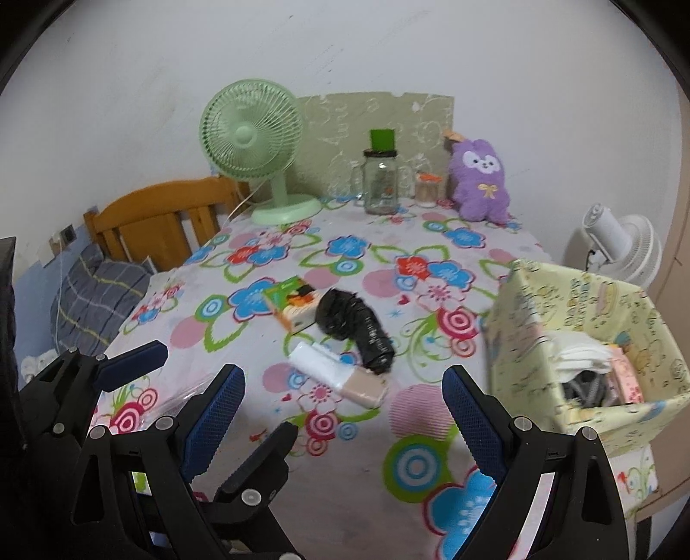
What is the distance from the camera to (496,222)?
19.94 inches

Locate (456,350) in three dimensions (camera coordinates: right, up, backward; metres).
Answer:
(0.118, -0.058, -0.254)

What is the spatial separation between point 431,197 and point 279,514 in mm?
640

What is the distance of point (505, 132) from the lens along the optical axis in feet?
1.613

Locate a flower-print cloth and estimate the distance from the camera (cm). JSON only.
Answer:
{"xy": [345, 267], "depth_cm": 39.5}

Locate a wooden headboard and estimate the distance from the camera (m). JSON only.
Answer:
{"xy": [160, 220], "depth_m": 0.763}

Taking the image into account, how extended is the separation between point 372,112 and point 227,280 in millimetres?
517

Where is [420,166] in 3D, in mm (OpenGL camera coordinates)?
(199, 329, -605)

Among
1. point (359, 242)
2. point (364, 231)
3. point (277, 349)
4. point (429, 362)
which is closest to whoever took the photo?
point (429, 362)

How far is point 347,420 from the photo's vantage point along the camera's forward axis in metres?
0.207

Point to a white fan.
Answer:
(621, 248)

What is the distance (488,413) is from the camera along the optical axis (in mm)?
75

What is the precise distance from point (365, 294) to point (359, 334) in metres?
0.107

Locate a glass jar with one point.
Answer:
[381,181]

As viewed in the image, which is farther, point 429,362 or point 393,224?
point 393,224

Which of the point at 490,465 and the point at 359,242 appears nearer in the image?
the point at 490,465

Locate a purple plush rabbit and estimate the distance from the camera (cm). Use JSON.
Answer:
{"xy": [479, 183], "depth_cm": 48.4}

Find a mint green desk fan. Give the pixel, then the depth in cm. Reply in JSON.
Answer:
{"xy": [252, 142], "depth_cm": 41.1}

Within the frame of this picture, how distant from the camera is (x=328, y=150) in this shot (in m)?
0.614

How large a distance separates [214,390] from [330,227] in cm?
46.7

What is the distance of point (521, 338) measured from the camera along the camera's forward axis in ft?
0.512

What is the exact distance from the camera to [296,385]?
23.9 centimetres

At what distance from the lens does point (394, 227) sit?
50.0cm
